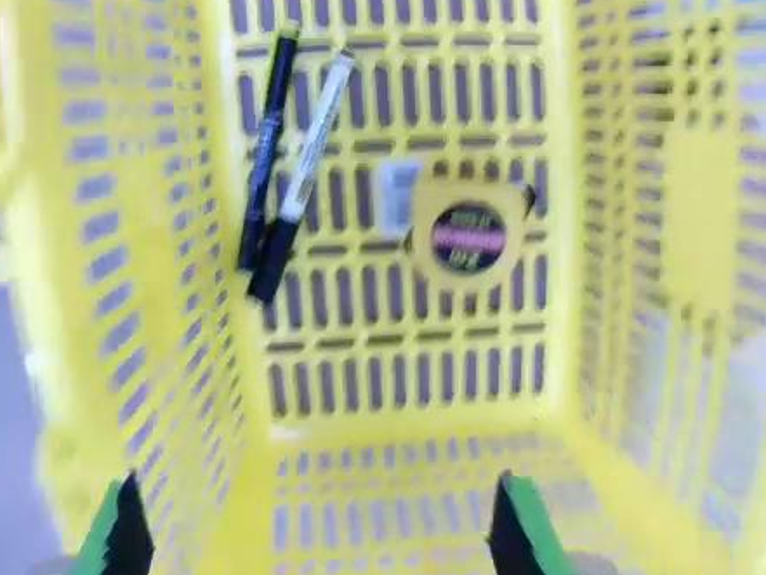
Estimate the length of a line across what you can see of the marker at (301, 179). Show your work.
True size ≈ 13.5 cm
Edge pixels: (259, 299), (347, 52)
Size in pixels = √((347 - 259)² + (299 - 52)²) = 262 px
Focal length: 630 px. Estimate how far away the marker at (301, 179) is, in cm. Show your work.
Distance = focal length × true size / size in pixels = 630 × 13.5 / 262 = 32.5 cm
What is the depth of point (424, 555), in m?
0.268
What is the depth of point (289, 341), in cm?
34.5
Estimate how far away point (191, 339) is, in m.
0.262
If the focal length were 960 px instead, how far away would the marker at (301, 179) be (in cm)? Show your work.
Distance = focal length × true size / size in pixels = 960 × 13.5 / 262 = 49.5 cm
